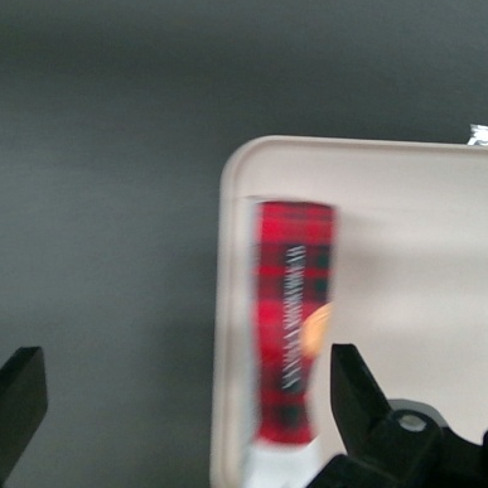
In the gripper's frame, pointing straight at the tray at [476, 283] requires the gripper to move down.
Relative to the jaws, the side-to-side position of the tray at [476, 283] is 195 millimeters to the right.
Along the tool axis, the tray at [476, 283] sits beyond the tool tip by 177 millimeters.
